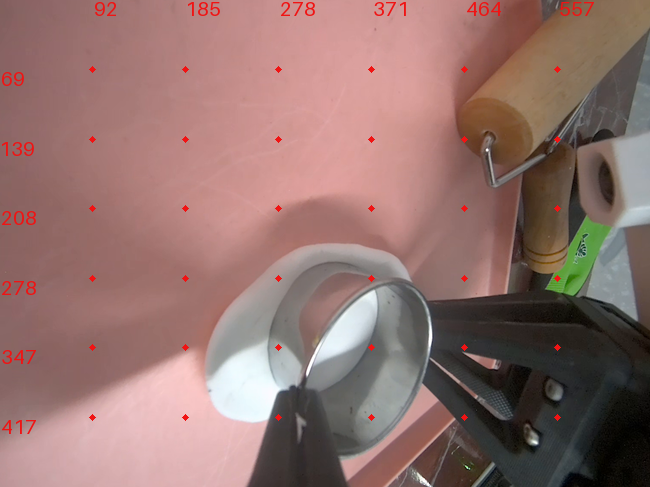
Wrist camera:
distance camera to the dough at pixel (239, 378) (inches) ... 4
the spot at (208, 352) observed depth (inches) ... 4
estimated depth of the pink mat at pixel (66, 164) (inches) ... 3
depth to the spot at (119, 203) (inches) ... 3
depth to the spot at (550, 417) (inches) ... 5
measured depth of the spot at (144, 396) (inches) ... 4
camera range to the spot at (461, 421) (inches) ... 5
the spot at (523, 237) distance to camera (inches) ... 10
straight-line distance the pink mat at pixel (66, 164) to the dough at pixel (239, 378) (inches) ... 4
